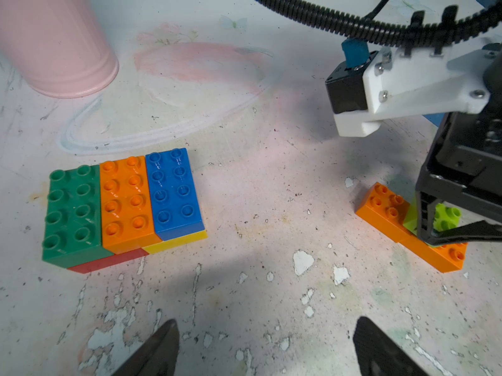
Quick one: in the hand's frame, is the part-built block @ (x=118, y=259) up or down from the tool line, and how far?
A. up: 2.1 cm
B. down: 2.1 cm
B
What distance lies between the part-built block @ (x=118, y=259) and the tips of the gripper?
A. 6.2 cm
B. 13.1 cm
B
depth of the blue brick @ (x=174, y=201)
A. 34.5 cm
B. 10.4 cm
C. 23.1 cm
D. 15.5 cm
D
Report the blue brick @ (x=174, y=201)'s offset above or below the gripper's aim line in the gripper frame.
Up: 1.8 cm.
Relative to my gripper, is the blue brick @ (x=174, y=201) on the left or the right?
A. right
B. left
B
